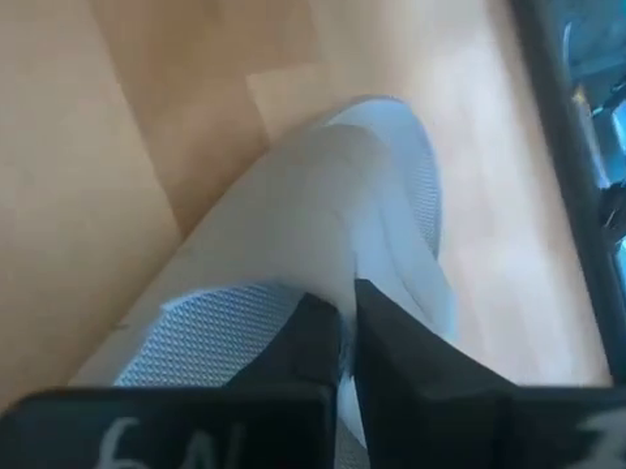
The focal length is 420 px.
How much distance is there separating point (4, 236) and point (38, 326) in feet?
0.09

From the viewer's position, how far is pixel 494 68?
291 millimetres

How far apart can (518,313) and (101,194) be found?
25.9 cm

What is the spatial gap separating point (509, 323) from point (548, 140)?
0.494 feet

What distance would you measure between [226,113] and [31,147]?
67 millimetres

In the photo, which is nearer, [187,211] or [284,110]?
[187,211]

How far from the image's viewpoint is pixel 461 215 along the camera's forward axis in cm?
25.2

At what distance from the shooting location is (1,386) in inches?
4.40

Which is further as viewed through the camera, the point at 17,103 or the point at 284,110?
the point at 284,110

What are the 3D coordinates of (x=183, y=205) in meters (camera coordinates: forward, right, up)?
(0.149, -0.046, 0.010)

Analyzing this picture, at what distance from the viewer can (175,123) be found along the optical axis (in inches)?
5.94

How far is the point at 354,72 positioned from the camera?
208 millimetres

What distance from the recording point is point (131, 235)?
137mm

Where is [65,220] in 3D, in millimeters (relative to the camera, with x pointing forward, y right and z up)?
(126, -75, 4)

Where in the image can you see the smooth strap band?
[339,261]

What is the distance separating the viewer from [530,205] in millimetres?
304

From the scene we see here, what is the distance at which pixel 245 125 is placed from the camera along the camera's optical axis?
16.8cm

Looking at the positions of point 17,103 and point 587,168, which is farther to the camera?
point 587,168
